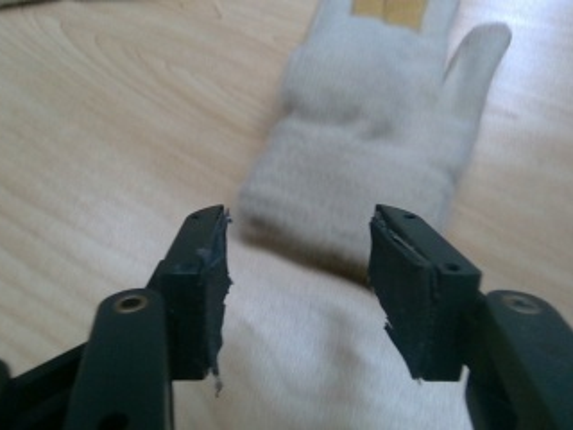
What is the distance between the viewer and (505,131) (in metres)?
0.190

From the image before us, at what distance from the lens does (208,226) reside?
0.090 meters

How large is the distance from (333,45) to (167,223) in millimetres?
126

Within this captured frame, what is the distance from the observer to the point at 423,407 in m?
0.130

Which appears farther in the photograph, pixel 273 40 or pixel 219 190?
pixel 273 40

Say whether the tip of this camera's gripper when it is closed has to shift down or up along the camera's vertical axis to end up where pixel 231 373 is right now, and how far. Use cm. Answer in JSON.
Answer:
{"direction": "down", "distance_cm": 4.8}

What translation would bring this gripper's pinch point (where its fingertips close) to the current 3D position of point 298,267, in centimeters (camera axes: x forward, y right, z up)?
(3.9, 0.1, -1.4)

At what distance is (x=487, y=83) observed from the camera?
0.207 meters

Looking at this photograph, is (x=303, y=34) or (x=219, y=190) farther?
(x=303, y=34)

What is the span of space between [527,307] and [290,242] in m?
0.098

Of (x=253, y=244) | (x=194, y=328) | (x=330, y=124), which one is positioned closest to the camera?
(x=194, y=328)

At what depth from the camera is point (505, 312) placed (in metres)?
0.066

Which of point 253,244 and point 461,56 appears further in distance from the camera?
point 461,56

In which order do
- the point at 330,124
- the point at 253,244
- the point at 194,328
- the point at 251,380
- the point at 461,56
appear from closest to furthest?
the point at 194,328, the point at 251,380, the point at 253,244, the point at 330,124, the point at 461,56

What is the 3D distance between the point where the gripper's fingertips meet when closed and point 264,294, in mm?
43

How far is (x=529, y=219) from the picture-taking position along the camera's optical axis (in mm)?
166

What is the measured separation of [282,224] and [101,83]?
131mm

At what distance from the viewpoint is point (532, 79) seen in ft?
0.685

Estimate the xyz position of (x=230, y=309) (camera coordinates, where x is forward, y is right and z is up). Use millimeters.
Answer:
(143, -21, -35)

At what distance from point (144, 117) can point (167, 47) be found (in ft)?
0.181

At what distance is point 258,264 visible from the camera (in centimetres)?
15.2

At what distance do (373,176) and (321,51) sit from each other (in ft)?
0.249

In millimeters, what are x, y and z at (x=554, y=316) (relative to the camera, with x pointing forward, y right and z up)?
(66, 44, -17)

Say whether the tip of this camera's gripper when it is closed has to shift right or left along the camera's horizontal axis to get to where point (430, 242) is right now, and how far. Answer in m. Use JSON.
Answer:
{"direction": "right", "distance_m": 0.027}

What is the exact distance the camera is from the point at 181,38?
223mm

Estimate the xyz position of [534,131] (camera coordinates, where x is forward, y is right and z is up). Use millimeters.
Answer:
(191, 118, 40)

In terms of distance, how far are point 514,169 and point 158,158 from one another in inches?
6.35
